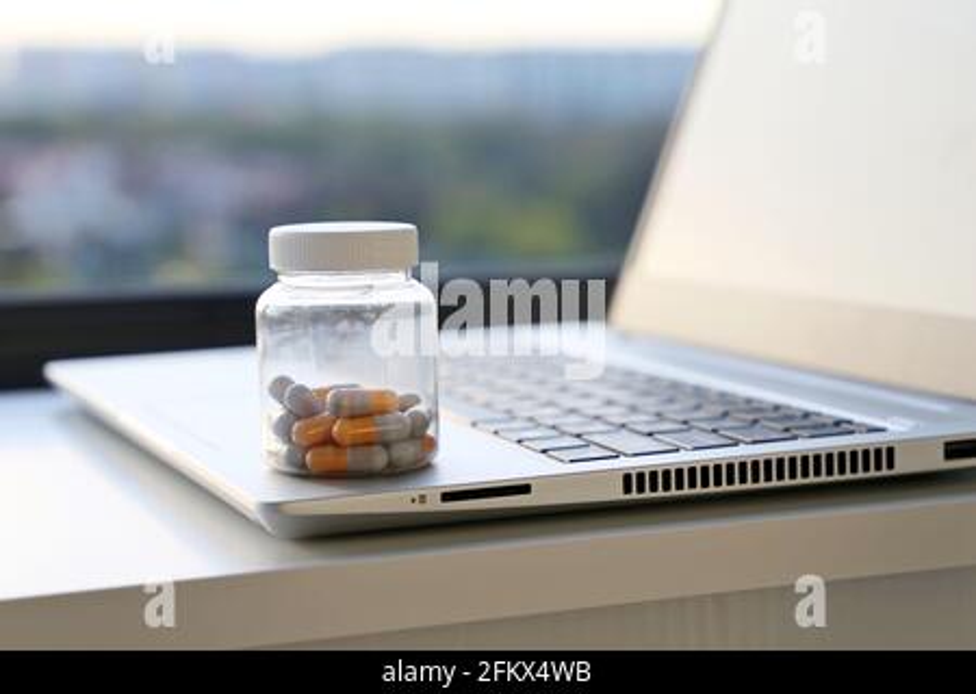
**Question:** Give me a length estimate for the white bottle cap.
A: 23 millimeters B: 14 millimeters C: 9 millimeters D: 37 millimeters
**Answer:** D

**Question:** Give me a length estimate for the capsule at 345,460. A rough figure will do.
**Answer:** 21 millimeters

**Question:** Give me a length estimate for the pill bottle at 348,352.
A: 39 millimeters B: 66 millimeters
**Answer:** B

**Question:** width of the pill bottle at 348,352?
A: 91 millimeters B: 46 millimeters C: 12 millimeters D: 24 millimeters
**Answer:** B

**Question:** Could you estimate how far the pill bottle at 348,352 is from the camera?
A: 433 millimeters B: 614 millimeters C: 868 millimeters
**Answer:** B

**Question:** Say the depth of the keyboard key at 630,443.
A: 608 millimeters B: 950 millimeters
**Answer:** A

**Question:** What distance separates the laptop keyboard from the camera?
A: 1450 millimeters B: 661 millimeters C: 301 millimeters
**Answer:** B

